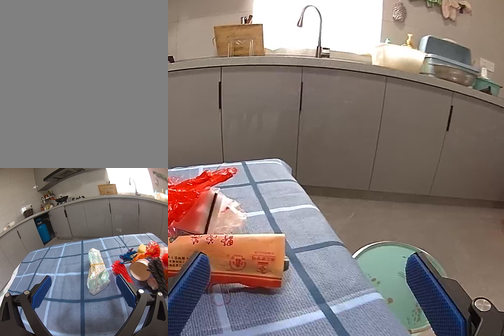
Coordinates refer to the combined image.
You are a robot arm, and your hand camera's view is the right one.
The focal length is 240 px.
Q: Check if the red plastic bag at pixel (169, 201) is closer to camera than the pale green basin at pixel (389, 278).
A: Yes.
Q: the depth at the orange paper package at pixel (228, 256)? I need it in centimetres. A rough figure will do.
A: 21 centimetres.
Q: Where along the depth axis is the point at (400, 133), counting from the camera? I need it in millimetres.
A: 1288 millimetres.
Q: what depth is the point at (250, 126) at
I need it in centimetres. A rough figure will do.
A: 122 centimetres.
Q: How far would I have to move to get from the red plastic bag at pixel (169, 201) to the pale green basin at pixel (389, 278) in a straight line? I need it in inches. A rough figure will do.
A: 20 inches.
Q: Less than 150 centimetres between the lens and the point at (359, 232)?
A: Yes.
